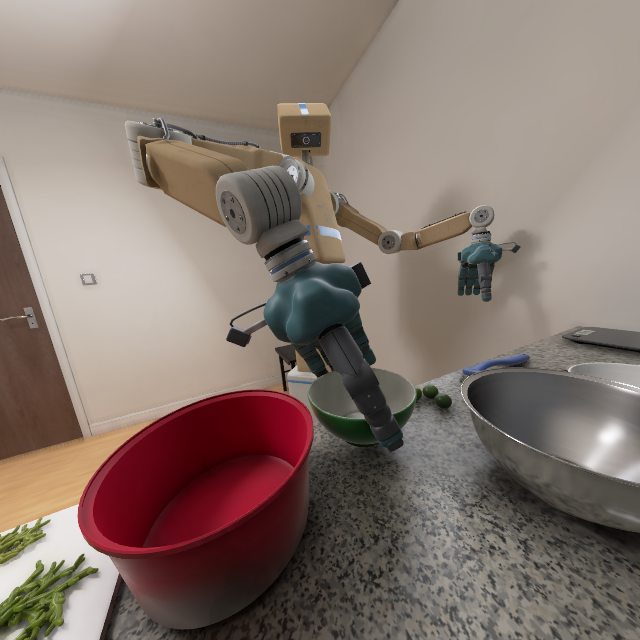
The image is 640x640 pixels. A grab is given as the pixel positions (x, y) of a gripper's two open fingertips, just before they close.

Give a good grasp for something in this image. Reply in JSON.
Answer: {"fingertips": [[427, 403], [458, 408]]}

